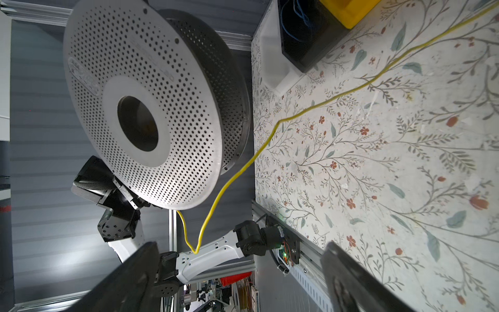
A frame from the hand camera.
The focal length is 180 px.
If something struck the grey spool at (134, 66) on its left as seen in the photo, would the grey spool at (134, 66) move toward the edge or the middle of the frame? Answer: The middle
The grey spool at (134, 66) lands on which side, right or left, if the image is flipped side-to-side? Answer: Right
